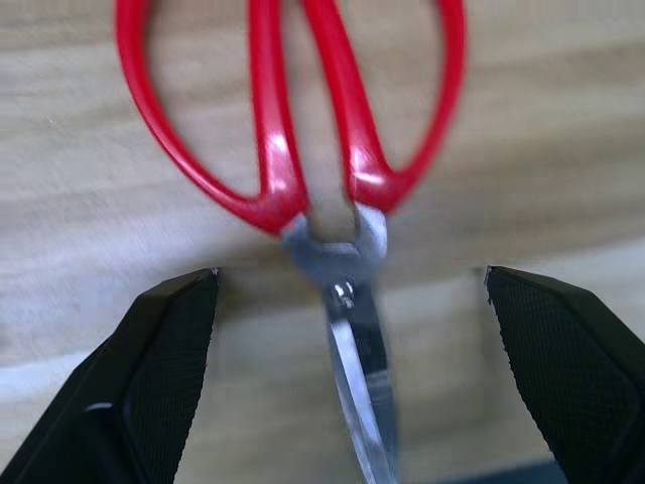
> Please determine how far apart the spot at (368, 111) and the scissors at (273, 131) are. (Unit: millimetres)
23 mm
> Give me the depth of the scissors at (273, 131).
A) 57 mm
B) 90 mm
B
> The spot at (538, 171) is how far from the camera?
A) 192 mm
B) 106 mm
B
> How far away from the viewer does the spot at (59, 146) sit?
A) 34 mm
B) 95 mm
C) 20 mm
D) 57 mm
B
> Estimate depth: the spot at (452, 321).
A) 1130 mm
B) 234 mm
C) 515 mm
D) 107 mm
D
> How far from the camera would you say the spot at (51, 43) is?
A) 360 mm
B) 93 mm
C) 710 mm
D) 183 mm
B
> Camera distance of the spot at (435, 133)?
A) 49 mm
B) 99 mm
B
